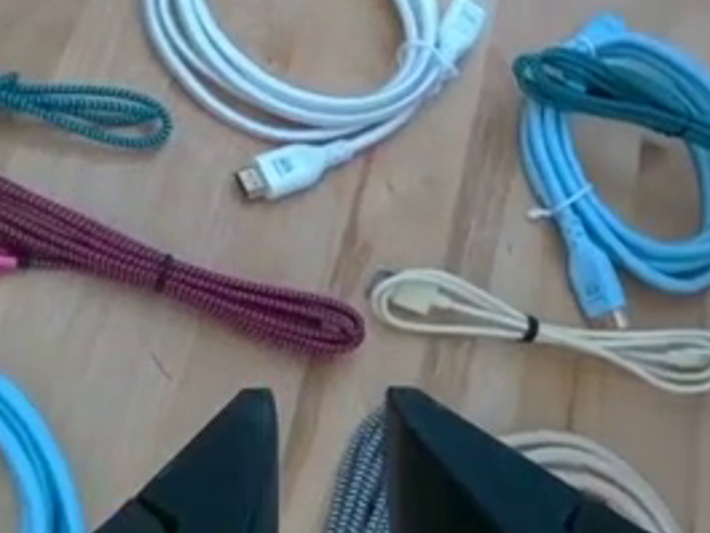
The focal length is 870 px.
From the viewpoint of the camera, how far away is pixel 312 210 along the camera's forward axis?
0.38m

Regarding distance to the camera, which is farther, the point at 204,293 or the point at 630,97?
the point at 630,97

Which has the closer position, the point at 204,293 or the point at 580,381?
the point at 204,293

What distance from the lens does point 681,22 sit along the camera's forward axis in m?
0.53

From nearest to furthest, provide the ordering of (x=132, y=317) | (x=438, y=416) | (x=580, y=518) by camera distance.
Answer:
(x=580, y=518) → (x=438, y=416) → (x=132, y=317)

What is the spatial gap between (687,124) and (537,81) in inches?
3.16

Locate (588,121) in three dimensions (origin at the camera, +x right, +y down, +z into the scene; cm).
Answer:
(11.8, -7.5, 46.4)

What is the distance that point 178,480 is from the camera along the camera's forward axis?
3.04 inches

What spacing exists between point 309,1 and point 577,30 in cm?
15.6

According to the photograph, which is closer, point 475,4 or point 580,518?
point 580,518

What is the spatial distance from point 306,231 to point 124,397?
0.11 m

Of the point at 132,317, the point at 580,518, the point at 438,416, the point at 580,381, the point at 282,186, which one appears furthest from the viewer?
the point at 580,381

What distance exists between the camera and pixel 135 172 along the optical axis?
34.9cm

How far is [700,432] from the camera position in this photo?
41.7 cm

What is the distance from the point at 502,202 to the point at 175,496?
1.184 ft

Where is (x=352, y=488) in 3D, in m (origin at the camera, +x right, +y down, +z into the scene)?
(-0.002, 0.084, 0.329)

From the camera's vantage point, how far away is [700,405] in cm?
42.3

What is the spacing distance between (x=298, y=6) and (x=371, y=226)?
0.381 ft

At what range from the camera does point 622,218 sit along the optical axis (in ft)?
1.47

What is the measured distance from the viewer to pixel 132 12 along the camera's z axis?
377 millimetres

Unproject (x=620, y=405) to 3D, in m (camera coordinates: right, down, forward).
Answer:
(0.116, 0.062, 0.404)

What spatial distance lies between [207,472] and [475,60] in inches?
15.66

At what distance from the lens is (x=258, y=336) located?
34.4 cm
